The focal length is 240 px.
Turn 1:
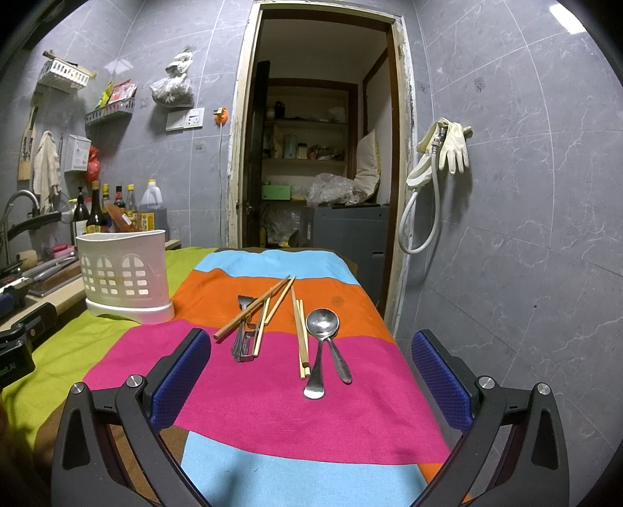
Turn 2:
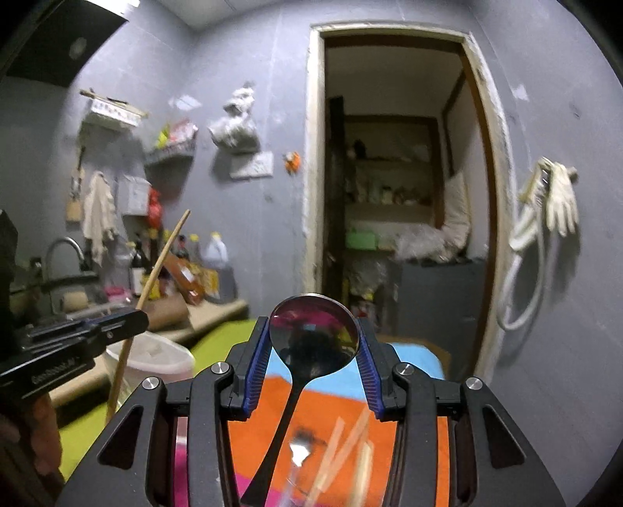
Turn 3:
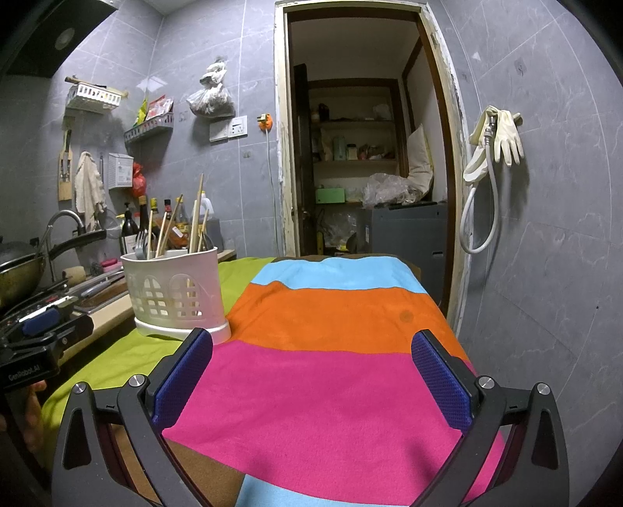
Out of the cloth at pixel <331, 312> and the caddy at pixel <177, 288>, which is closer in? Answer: The caddy.
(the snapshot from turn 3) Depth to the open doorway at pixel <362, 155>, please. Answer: Approx. 198.5 centimeters.
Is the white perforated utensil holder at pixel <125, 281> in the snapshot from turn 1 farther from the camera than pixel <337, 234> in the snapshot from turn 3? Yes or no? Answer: No.
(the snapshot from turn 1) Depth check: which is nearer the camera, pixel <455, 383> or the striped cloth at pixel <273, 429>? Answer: Pixel <455, 383>.
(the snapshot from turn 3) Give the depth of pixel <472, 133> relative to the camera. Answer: Approx. 63.4 centimeters.
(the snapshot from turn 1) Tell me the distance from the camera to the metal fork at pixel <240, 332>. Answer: Approx. 29.2 centimeters.
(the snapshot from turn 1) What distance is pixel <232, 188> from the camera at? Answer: Approx. 86.7 centimeters.
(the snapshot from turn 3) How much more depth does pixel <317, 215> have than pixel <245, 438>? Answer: Approx. 195.9 centimeters.
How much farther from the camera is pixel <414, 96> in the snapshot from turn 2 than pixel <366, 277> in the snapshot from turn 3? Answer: 114.9 centimeters.
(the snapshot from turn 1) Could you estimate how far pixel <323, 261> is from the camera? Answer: Approx. 57.8 centimeters.
